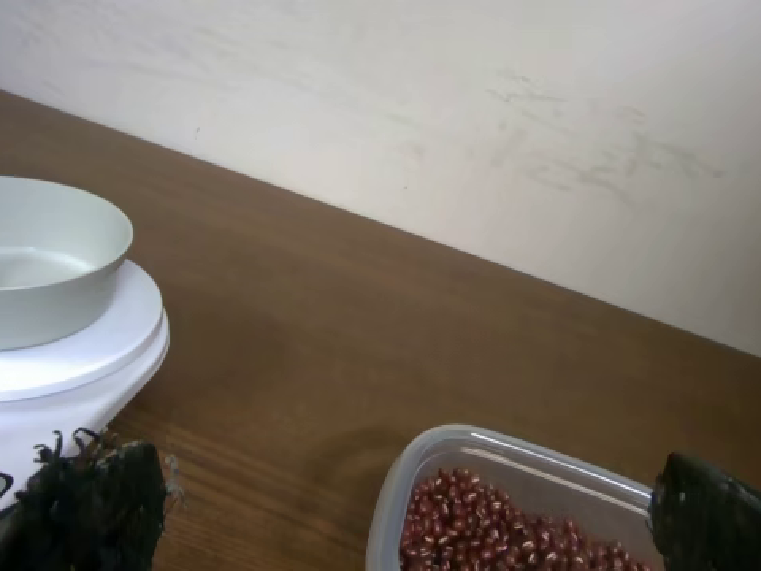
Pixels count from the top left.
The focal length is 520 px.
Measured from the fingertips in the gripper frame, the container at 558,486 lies 2.8 inches to the right, 5.0 inches down and 4.8 inches forward.
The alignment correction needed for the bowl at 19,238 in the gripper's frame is 9.7 inches to the left and 1.3 inches down.
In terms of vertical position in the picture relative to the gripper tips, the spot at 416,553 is further down.
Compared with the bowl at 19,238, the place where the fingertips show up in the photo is lower.
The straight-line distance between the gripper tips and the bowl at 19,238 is 13.1 inches.
